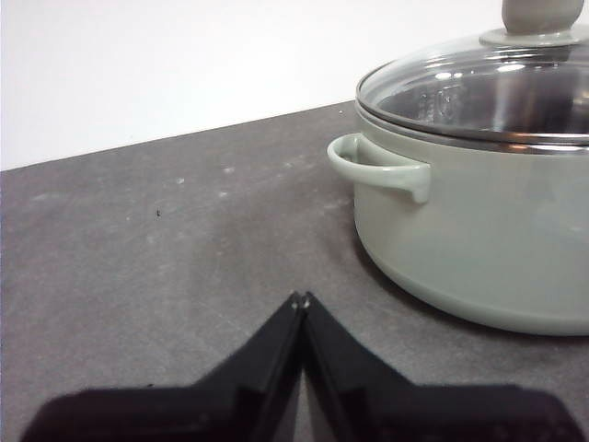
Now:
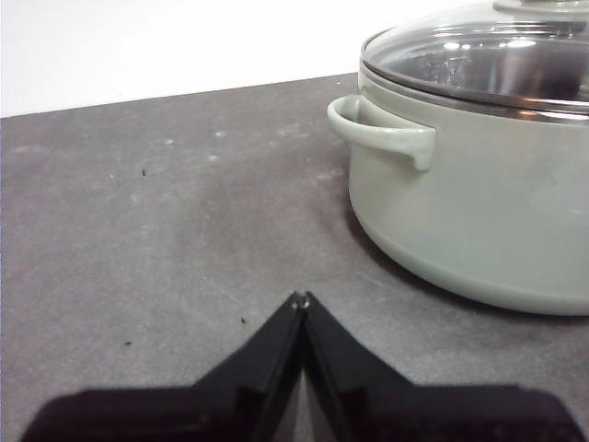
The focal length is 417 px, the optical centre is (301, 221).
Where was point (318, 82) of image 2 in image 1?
[321, 111]
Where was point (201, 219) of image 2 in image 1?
[214, 256]
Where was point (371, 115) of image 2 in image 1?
[369, 153]
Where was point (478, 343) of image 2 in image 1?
[490, 367]
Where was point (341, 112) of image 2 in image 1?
[341, 152]
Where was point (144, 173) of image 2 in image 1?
[158, 214]
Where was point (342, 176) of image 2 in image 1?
[349, 205]
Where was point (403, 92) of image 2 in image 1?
[398, 131]
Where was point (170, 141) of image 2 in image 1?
[182, 180]
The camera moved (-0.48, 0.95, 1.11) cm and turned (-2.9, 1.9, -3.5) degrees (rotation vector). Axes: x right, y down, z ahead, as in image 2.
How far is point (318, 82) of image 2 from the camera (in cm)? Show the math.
Same point in image 1: (321, 111)
Lens distortion: small
Corrected for the turn = (321, 111) rotated by (2.9, -1.9, 3.5) degrees = (315, 89)
Disparity in y = 89 - 82 = 7 px, too small to triangulate
Depth ≈ 71.6 cm
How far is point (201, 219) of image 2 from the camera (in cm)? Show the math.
Same point in image 1: (214, 256)
Lens distortion: small
Corrected for the turn = (214, 256) rotated by (2.9, -1.9, 3.5) degrees = (198, 229)
Disparity in y = 229 - 219 = 10 px
Pixels from centre = 229 - 221 = 8 px
Depth = (focal length * move down - pixels from centre * move ahead) / disparity = (417 * 0.95 - 8 * 1.11) / 10 = (396.15 - 8.88) / 10 = 387.27 / 10 = 38.7 cm
